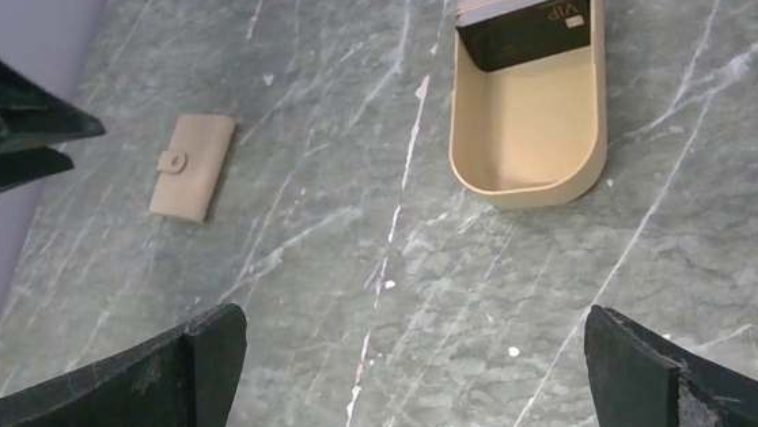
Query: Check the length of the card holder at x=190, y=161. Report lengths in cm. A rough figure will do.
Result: about 11 centimetres
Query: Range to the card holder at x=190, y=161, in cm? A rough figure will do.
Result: about 57 centimetres
